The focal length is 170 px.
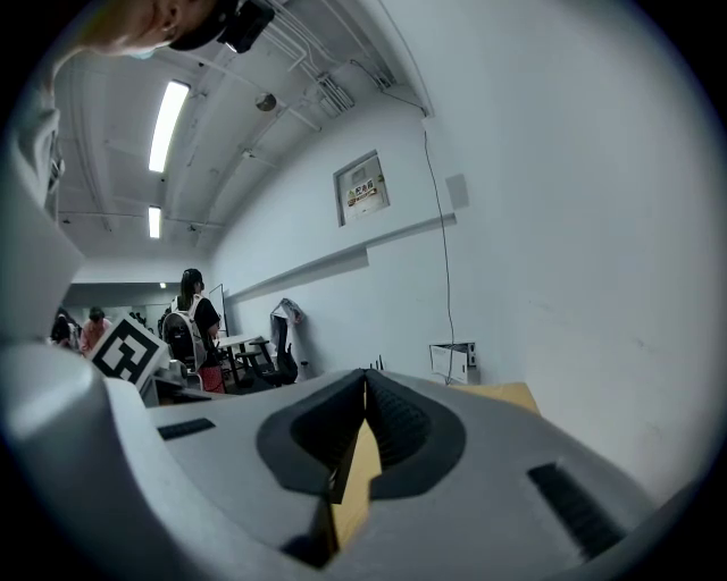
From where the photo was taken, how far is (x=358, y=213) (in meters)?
1.26

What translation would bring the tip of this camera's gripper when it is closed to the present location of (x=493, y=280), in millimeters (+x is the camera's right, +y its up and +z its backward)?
(674, 83, -674)

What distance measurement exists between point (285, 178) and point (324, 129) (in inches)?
27.51

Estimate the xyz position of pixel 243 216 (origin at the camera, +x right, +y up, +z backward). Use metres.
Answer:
(-1.924, 1.107, -2.253)

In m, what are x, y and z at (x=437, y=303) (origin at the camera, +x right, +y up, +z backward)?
(0.438, -0.104, -1.001)

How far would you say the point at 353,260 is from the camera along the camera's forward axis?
1399 millimetres

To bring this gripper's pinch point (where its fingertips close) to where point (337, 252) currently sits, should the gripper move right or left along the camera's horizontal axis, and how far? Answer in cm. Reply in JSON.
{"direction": "left", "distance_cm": 21.8}

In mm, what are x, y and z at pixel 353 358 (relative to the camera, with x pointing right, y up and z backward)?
(-107, -620, -1418)

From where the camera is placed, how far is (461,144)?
0.74m

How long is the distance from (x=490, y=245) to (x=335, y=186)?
4.103 feet

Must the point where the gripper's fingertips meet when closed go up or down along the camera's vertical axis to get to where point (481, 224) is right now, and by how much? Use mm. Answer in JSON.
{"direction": "up", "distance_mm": 384}

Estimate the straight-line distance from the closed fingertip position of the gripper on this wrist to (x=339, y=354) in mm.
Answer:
1523

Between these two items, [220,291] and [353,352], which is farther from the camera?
[220,291]

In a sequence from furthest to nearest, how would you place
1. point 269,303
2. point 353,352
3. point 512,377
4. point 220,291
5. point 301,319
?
1. point 220,291
2. point 269,303
3. point 301,319
4. point 353,352
5. point 512,377

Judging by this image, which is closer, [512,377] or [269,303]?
[512,377]

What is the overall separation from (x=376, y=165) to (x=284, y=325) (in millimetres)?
1560

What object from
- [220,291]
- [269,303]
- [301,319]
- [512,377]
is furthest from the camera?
[220,291]

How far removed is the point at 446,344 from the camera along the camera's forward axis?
0.97 meters

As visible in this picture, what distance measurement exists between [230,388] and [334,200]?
279.4 centimetres

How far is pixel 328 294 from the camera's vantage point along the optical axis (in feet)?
5.04

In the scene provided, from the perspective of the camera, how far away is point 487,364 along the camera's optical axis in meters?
0.81

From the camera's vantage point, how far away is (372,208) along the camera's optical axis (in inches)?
47.25

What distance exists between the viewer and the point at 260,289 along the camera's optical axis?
7.125 ft

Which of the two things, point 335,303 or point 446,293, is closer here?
point 446,293

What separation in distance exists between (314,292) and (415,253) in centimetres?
103.7

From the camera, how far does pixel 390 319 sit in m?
1.16

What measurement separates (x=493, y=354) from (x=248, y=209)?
325.3 cm
